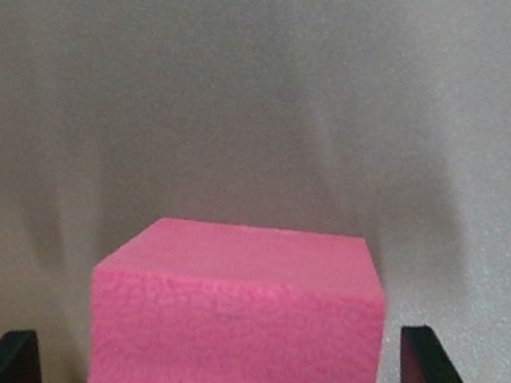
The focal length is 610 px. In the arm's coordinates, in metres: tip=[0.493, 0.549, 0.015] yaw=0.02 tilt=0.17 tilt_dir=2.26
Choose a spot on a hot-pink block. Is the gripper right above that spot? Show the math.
Hot-pink block: pixel (234, 350)
Going straight down, the gripper lands at: (221, 337)
Error right in the picture ≈ 0.010 m
Error up in the picture ≈ 0.012 m (measured in the arm's xy plane; from this camera angle, the point appears below the landing spot)
Picture right, in the arm's axes = (cos(yaw), sin(yaw)) = (cos(0.02), sin(0.02)) = (1.000, 0.020)
Picture up, in the arm's axes = (-sin(yaw), cos(yaw)) = (-0.020, 1.000)
Move = error right * picture right + error up * picture up = 0.010 * (1.000, 0.020) + 0.012 * (-0.020, 1.000) = (0.010, 0.012) m
New position = tip + move = (0.493, 0.549) + (0.010, 0.012) = (0.503, 0.561) m
Distance to move = sqrt(0.010^2 + 0.012^2) = 0.016 m
Lined up (within 0.02 m)? 0.016 < 0.02, so yes
